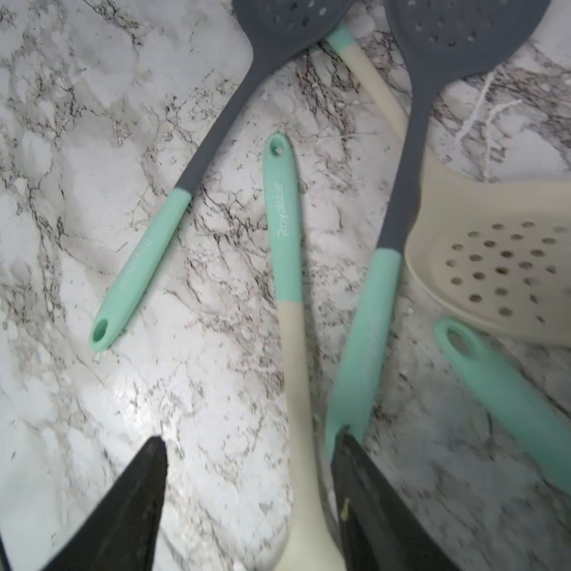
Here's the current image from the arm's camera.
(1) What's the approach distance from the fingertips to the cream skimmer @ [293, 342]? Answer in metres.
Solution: 0.086 metres.
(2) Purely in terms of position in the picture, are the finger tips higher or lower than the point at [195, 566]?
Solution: Higher.
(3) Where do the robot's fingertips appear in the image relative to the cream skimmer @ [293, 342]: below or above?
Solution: Below.
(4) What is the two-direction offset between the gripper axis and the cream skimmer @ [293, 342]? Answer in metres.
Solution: Right by 0.023 metres, down by 0.028 metres.
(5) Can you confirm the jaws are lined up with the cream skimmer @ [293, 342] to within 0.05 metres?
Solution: Yes.
